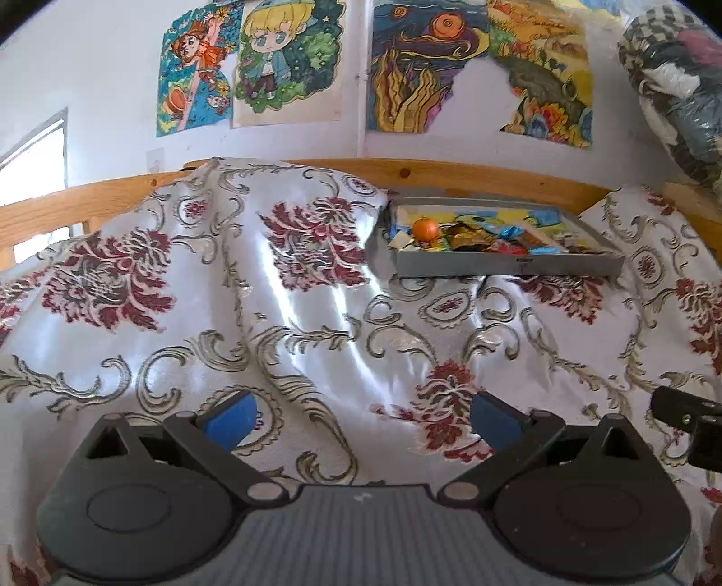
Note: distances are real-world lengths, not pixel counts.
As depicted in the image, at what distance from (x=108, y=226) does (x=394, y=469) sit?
406 millimetres

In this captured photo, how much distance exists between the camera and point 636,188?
45.2 centimetres

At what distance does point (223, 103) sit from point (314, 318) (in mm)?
653

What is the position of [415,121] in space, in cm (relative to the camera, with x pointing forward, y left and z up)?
(62.2, -11.1, 40.8)

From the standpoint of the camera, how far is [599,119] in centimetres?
54.4

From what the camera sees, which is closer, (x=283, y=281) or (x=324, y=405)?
(x=324, y=405)

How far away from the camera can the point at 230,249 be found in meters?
0.35

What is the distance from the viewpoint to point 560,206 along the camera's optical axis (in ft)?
1.92

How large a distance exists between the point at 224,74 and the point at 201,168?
0.35 metres

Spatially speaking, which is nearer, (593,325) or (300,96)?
(593,325)

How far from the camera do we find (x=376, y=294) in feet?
1.35

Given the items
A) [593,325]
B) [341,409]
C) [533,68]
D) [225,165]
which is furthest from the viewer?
[533,68]

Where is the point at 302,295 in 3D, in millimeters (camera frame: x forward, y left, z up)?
(359, 67, 18)

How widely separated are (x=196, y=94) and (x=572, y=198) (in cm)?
91.1

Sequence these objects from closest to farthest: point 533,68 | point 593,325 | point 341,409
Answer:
point 341,409 < point 593,325 < point 533,68

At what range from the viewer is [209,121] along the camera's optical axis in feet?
2.14

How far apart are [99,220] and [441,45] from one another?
2.421ft

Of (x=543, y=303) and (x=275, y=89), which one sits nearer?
(x=543, y=303)

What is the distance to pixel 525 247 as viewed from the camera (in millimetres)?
379

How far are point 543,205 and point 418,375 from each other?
0.51 meters

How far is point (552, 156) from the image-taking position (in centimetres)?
60.9

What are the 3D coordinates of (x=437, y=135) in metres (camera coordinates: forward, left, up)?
(0.631, -0.158, 0.377)

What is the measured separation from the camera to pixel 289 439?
8.76 inches
